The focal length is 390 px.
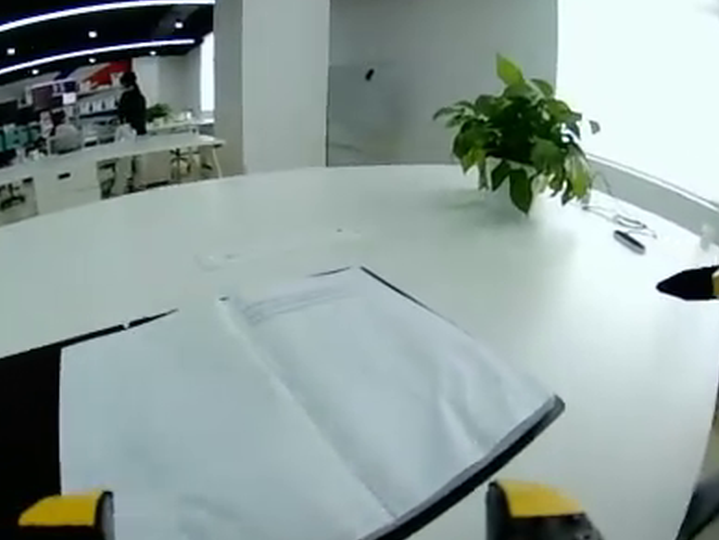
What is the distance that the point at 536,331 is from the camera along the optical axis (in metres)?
0.41

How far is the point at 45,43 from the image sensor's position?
384.1 centimetres

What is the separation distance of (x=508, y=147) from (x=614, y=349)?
0.57 meters

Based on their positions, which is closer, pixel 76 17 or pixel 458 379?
pixel 458 379

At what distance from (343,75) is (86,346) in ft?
12.31

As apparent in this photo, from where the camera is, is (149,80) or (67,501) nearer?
(67,501)

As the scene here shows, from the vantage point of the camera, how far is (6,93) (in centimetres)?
395.2

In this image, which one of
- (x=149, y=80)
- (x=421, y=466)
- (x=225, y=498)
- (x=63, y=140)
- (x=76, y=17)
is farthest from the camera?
(x=149, y=80)

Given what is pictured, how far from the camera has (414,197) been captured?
95.1cm

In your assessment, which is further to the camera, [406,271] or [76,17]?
[76,17]

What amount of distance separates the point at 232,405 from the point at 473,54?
2.98 meters

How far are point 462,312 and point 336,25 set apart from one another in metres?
4.00

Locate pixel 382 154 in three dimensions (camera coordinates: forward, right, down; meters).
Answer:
(3.352, 0.222, -1.015)

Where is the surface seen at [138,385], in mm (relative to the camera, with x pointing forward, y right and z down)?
(271, -179, 92)

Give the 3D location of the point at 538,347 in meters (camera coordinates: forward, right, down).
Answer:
(0.383, 0.195, 0.077)

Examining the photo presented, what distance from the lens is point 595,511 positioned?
19.9cm

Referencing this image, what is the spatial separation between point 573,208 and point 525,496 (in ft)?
4.12

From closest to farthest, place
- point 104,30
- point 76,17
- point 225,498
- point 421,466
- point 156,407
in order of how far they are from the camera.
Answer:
point 225,498
point 421,466
point 156,407
point 76,17
point 104,30

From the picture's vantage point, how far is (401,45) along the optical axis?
9.686 feet

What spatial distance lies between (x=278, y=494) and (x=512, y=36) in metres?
2.94

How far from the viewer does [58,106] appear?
3388mm

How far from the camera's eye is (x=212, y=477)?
0.20 metres

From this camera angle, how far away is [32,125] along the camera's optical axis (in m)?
3.44
